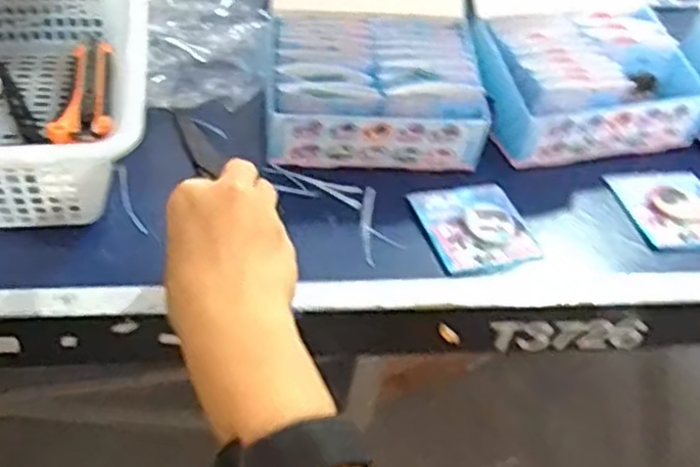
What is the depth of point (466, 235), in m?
0.480
